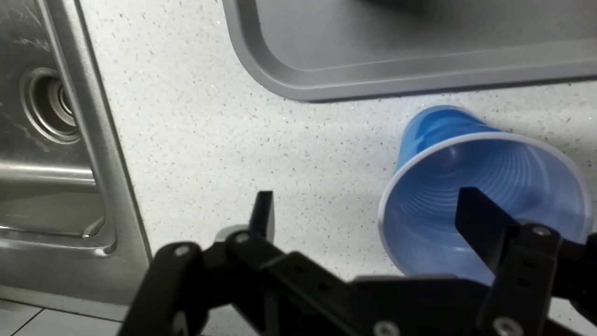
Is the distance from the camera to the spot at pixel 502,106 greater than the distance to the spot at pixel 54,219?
No.
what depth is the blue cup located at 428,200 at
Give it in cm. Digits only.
23.3
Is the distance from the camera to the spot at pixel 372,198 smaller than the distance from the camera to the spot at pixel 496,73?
No.
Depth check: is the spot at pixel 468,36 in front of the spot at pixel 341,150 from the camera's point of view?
Yes.
